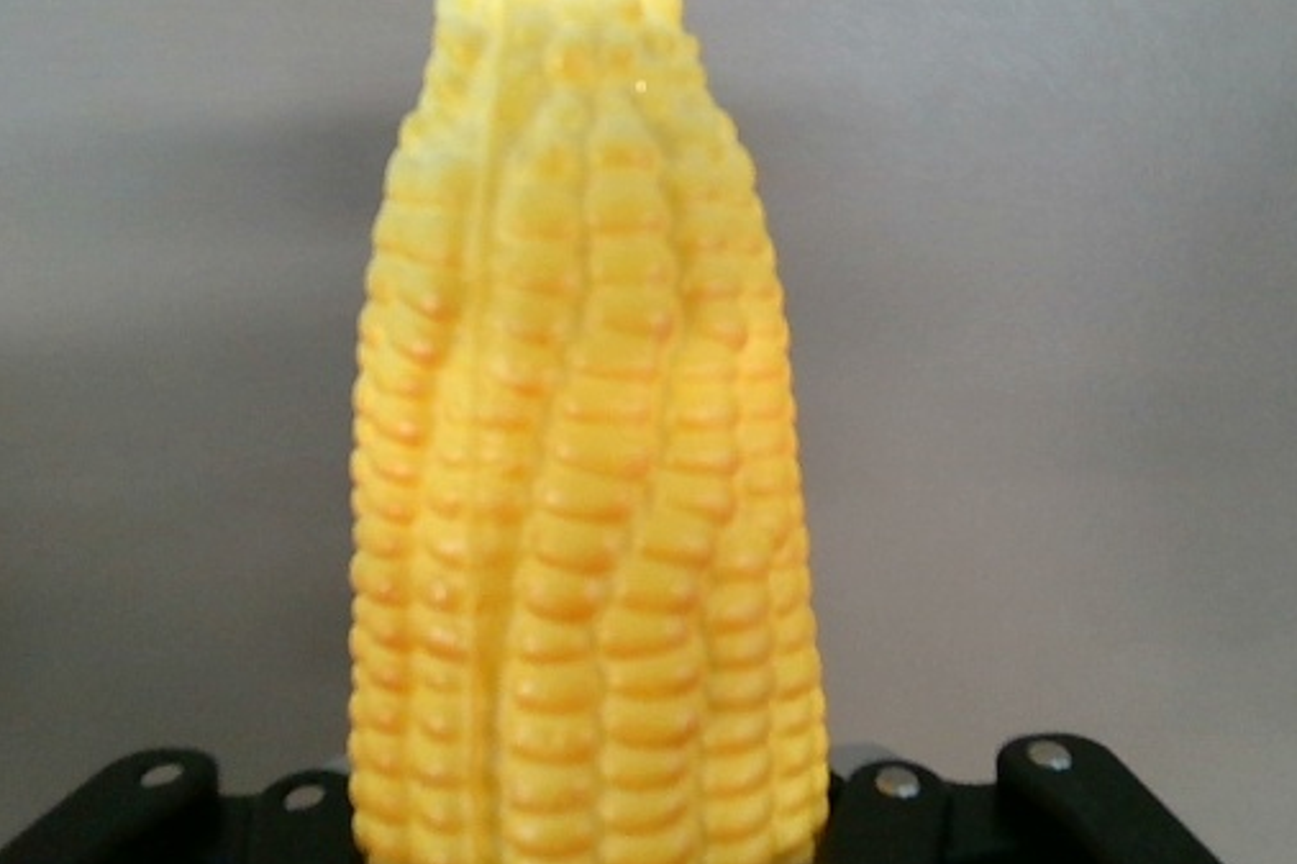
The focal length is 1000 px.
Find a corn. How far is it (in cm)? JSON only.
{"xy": [588, 696], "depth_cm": 9.3}
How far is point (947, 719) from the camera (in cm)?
32.3
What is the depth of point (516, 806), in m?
0.092
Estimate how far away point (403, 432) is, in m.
0.096
